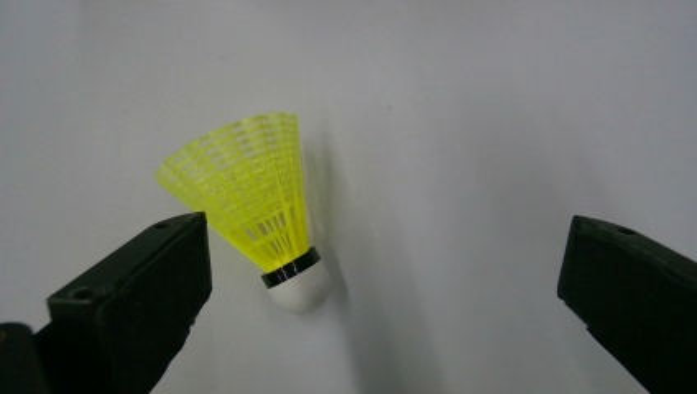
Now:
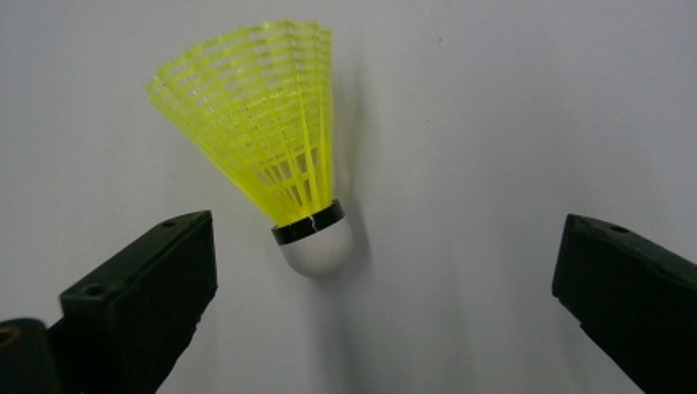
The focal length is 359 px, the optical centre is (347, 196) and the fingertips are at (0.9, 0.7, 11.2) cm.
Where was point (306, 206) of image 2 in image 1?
[287, 253]
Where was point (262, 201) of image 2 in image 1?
[251, 253]
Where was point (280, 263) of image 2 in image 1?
[270, 304]
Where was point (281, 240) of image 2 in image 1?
[269, 284]
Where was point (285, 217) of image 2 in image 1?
[271, 264]
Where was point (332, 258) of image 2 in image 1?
[313, 294]
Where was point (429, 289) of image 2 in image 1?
[401, 315]
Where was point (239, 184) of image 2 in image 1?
[232, 241]
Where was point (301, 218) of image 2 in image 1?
[284, 264]
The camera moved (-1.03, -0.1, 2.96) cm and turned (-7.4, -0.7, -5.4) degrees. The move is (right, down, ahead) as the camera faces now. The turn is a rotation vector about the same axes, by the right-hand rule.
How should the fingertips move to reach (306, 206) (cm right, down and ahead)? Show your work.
Match in image 1: (287, 253)
Lens distortion: small
Corrected for the turn = (287, 253) rotated by (7.4, 0.7, 5.4) degrees = (289, 201)
Parallax in x = 289 - 306 = -17 px
Pixels from centre = 289 - 347 = -58 px
Depth = (focal length * move right - pixels from centre * move ahead) / parallax = (359 * (-1.03) - (-58) * 2.96) / (-17) = (-369.77 - (-171.68)) / (-17) = -198.09 / (-17) = 11.7 cm
Right of the camera = (x - centre x) * depth / focal length = (306 - 347) * 11.7 / 359 = -1.3 cm
Down from the camera = (y - centre y) * depth / focal length = (206 - 196) * 11.7 / 359 = 0.3 cm
From the fingertips = (right, down, depth) - fingertips = (-1.3, 0.3, 11.7) - (0.9, 0.7, 11.2) = (-2.2, -0.4, 0.5) cm
Between the fingers? maybe
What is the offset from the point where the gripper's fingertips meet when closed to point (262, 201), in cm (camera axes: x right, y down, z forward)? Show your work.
Match in image 1: (251, 253)
Lens distortion: small
Corrected for the turn = (251, 253) rotated by (7.4, 0.7, 5.4) degrees = (254, 197)
Parallax in x = 254 - 262 = -8 px, too small to triangulate
Estimated depth ~ 12.1 cm
Right of the camera = (x - centre x) * depth / focal length = (262 - 347) * 12.1 / 359 = -2.9 cm
Down from the camera = (y - centre y) * depth / focal length = (201 - 196) * 12.1 / 359 = 0.2 cm
From the fingertips = (right, down, depth) - fingertips = (-2.9, 0.2, 12.1) - (0.9, 0.7, 11.2) = (-3.8, -0.5, 0.9) cm
Between the fingers? maybe
